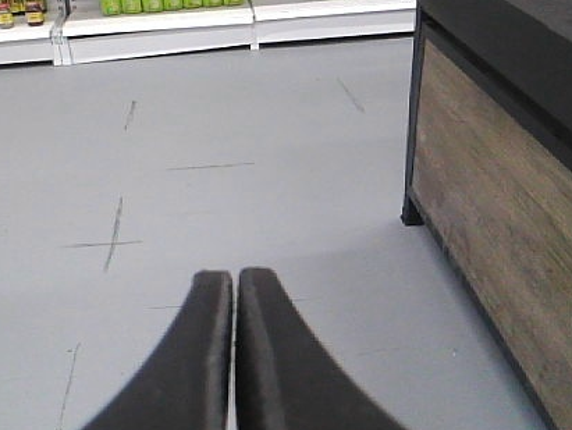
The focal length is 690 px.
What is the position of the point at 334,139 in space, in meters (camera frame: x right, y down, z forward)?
(0.163, -0.253, 2.325)

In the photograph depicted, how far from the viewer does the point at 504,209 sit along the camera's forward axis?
1253 millimetres

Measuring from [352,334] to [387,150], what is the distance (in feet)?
2.897

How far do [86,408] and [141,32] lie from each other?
2.146 metres

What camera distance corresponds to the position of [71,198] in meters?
2.034

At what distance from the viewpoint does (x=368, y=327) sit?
1.528 metres

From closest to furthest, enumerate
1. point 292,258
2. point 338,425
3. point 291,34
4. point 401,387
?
point 338,425
point 401,387
point 292,258
point 291,34

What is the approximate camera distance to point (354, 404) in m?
0.081

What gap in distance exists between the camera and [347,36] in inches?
129.03

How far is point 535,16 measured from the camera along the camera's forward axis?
92.4cm

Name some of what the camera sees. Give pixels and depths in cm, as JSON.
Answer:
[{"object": "big wooden stand", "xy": [539, 255], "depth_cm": 114.0}]

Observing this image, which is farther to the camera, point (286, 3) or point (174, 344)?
point (286, 3)

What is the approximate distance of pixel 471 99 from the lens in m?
1.349

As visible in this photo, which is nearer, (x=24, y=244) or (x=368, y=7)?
(x=24, y=244)

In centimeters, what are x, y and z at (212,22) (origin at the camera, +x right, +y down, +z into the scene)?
(-34.2, -89.1, 311.8)

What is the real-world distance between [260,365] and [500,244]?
126.1 centimetres

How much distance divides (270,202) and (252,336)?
1894 millimetres

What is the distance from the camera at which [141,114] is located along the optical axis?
256.7 cm
